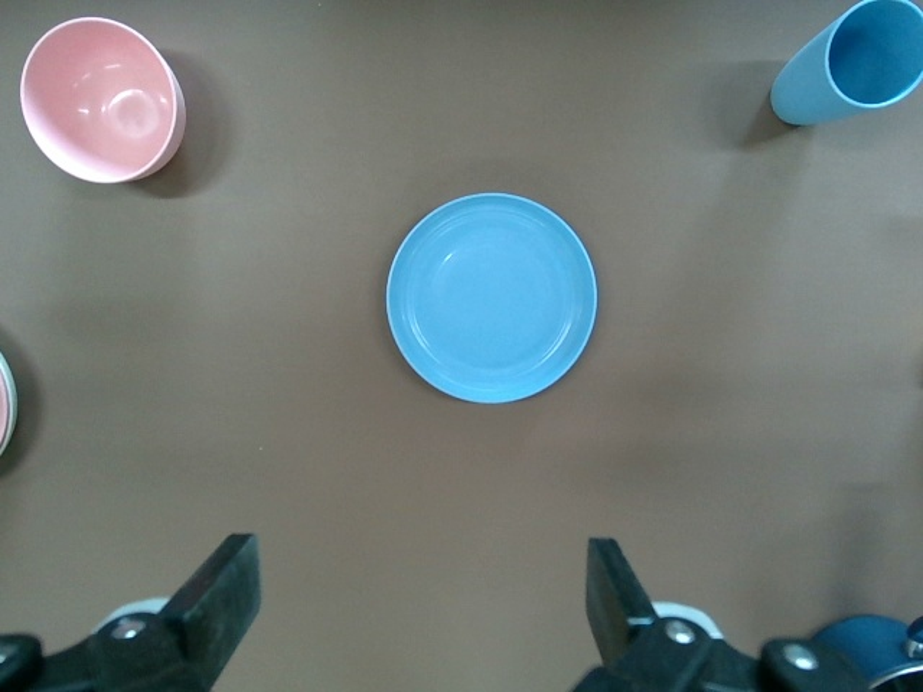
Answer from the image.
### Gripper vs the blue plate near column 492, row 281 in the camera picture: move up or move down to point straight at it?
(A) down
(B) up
(B) up

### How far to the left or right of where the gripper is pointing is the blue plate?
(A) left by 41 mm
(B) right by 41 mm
(B) right by 41 mm

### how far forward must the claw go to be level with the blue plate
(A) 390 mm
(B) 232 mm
(A) 390 mm

